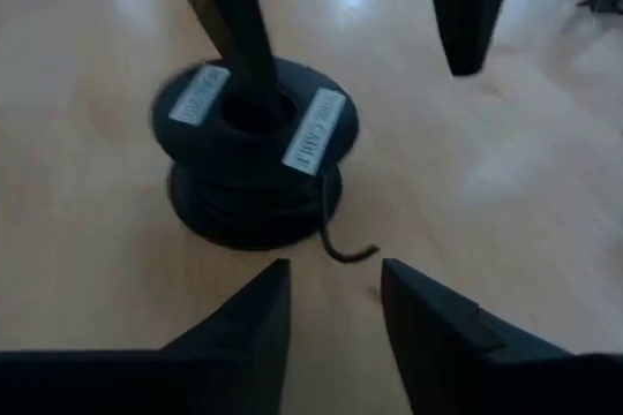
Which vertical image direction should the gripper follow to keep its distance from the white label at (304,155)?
down
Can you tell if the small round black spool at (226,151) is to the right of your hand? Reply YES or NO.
NO
